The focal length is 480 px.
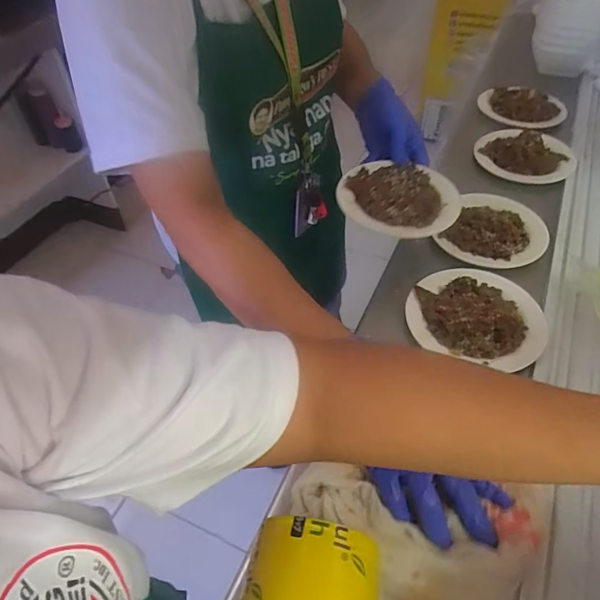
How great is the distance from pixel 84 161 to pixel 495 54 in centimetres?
142.8

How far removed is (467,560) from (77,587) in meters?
0.28

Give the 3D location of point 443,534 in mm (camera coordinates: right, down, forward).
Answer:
(110, 180, 366)

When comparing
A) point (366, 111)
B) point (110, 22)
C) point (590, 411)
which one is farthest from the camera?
point (366, 111)

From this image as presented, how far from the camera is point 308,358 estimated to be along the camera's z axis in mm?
291

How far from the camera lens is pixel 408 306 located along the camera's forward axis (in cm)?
54.9

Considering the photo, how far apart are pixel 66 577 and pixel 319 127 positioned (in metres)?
0.62

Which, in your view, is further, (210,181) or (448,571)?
(210,181)

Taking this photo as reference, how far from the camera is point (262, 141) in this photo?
0.62 meters

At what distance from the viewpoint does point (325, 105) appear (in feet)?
2.28

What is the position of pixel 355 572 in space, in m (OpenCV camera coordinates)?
(0.035, 0.173, 0.302)

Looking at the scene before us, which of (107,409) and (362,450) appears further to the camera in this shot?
(362,450)

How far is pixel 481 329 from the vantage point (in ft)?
1.65

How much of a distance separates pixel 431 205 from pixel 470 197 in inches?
5.43

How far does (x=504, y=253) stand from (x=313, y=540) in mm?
434

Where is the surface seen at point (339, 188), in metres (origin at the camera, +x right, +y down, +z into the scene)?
(0.049, -0.139, 0.594)

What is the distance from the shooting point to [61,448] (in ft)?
0.63

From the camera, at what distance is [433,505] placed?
0.36 meters

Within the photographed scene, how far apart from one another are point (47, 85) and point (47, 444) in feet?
5.55

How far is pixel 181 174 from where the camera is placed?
42.7 centimetres

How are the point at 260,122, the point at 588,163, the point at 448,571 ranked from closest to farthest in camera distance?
1. the point at 448,571
2. the point at 260,122
3. the point at 588,163

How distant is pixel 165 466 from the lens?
0.23 metres

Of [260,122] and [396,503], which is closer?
[396,503]
